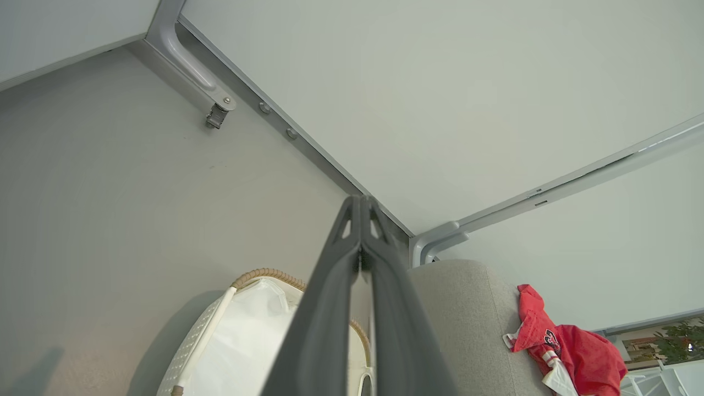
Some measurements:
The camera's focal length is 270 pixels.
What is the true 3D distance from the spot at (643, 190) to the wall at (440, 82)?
26.9 inches

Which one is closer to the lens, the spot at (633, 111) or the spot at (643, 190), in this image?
the spot at (633, 111)

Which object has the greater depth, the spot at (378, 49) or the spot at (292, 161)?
the spot at (292, 161)

